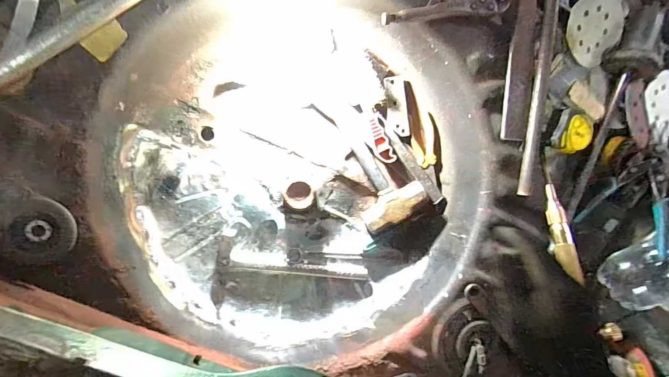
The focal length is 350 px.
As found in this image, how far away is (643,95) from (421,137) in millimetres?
393

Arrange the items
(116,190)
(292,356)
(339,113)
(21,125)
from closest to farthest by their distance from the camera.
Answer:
(21,125) → (116,190) → (292,356) → (339,113)

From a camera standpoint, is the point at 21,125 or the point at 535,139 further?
the point at 535,139

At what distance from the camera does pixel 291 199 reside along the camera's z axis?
1.994 ft

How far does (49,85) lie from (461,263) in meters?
0.667

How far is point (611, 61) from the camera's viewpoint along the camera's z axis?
58.8 cm

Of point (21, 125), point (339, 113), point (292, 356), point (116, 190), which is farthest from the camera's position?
point (339, 113)

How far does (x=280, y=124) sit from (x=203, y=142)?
14.4 centimetres

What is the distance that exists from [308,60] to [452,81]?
263 millimetres

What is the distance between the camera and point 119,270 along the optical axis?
50.6 cm

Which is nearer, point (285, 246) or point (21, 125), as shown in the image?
point (21, 125)

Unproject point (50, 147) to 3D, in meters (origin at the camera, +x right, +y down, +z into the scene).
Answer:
(-0.368, -0.054, 0.456)

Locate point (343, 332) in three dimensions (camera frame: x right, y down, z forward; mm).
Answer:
(17, 271, 663)

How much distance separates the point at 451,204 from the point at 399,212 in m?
0.117

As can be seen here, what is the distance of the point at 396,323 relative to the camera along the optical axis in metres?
0.623

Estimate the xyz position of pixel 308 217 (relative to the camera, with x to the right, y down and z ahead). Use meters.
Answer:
(-0.049, 0.053, 0.655)

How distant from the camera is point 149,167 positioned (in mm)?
607

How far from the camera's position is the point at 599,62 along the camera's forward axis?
23.85 inches

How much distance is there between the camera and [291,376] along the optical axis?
0.342 metres

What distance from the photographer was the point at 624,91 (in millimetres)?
596

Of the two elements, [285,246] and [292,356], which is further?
[285,246]

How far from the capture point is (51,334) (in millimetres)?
278

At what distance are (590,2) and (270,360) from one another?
2.591 ft
